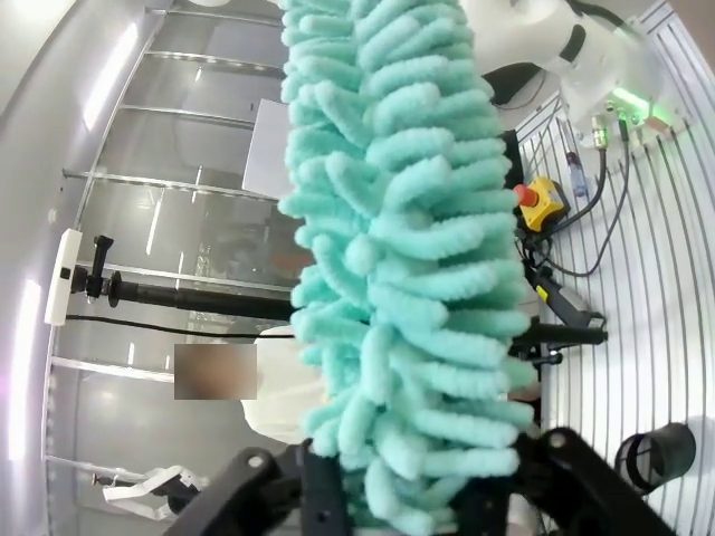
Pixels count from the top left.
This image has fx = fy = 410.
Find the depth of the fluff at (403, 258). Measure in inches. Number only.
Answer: 3.7
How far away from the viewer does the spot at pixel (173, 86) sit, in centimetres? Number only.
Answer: 252.5
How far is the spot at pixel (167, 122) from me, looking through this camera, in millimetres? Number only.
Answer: 2498
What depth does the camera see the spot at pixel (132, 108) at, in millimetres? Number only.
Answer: 2366
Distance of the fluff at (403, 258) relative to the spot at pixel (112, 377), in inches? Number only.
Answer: 95.2
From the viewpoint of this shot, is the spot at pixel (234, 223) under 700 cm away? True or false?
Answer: True.
